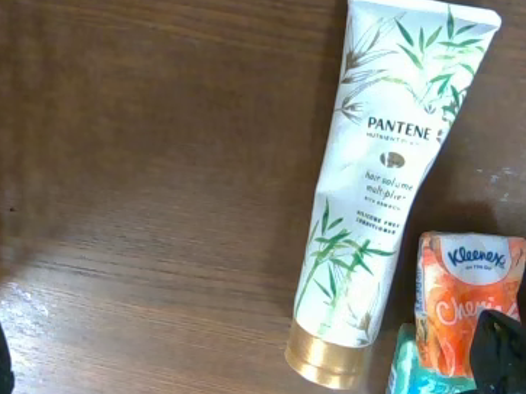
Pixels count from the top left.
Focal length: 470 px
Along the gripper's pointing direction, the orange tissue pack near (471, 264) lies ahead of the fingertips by 13.2 cm.
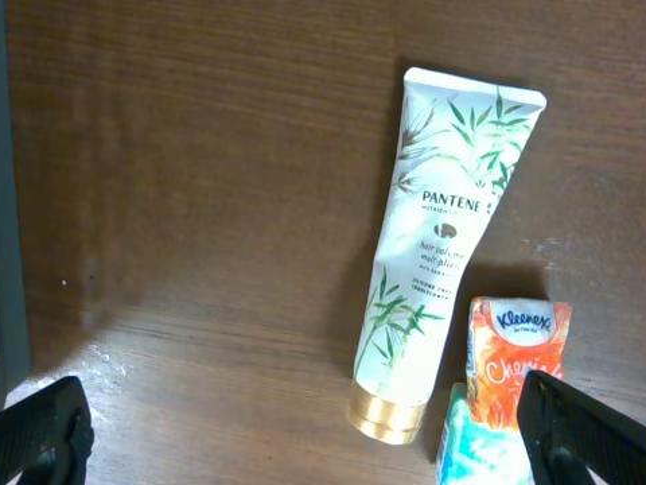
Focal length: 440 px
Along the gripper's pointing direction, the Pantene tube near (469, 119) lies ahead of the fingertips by 16.9 cm.
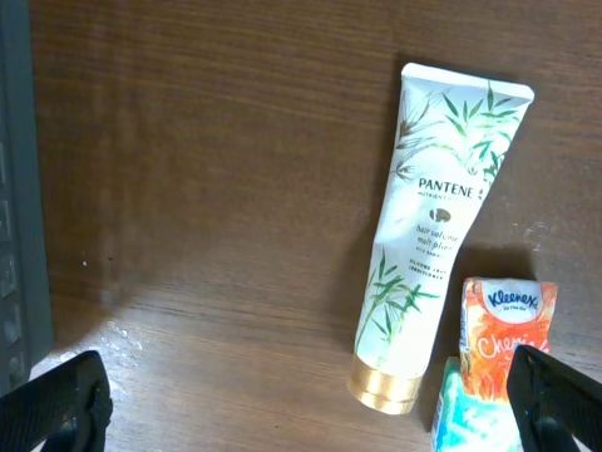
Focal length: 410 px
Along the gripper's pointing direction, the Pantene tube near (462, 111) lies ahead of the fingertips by 16.9 cm.
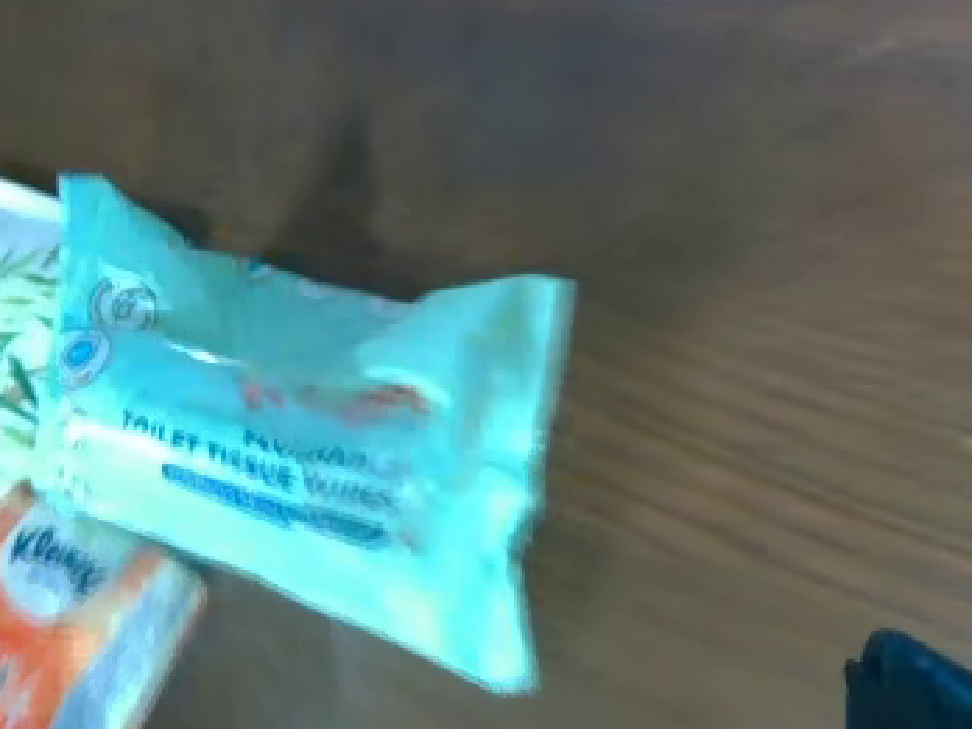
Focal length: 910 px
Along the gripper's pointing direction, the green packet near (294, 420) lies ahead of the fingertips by 8.5 cm.
